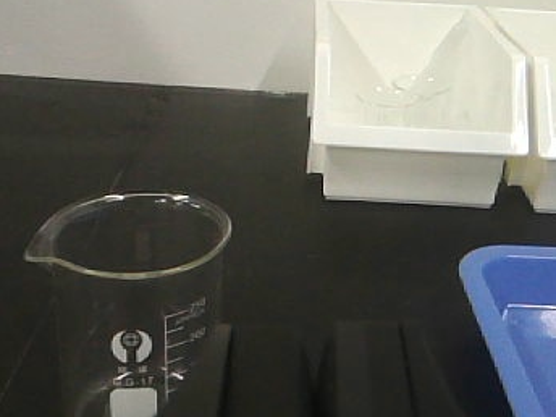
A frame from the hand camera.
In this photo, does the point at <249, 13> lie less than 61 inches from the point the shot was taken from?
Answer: Yes.
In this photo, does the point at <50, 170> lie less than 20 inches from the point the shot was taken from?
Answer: No.
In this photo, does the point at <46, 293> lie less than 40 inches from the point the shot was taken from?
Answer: Yes.
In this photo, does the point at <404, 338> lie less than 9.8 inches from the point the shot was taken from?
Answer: Yes.
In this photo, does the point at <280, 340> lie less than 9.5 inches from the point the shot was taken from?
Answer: Yes.
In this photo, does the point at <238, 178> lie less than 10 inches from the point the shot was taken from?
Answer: No.
